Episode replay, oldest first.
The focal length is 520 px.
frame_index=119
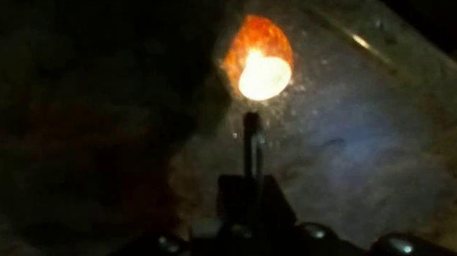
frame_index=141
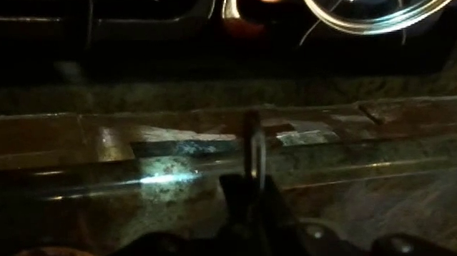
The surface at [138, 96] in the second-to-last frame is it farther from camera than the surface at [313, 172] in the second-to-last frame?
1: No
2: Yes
1
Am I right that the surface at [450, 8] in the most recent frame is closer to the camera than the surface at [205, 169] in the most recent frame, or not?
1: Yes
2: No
2
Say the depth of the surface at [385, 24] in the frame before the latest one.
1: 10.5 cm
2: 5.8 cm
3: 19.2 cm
3
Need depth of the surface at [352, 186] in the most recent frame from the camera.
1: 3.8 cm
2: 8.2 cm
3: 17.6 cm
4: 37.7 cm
4
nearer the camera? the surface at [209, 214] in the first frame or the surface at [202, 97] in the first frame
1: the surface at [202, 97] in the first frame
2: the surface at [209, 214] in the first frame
1
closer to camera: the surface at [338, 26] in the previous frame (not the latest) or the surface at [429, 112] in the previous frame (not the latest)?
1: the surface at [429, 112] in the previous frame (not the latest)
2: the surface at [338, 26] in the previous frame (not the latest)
2
